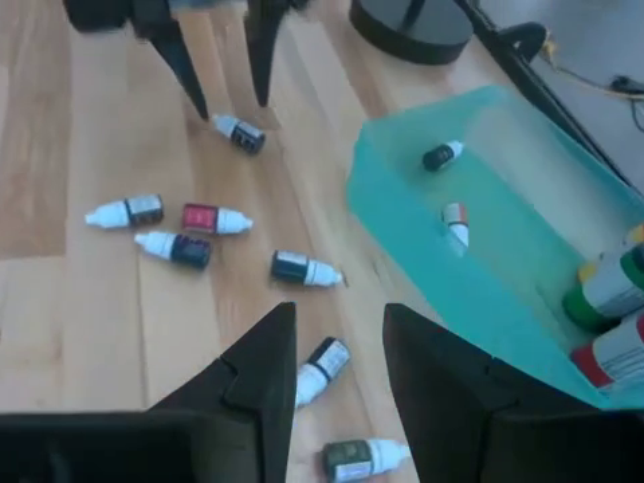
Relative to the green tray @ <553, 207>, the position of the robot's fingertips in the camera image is lower.
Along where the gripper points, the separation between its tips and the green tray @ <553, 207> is 0.30 m.
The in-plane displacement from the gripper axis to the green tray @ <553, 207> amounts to 0.23 m to the right and 0.05 m down.
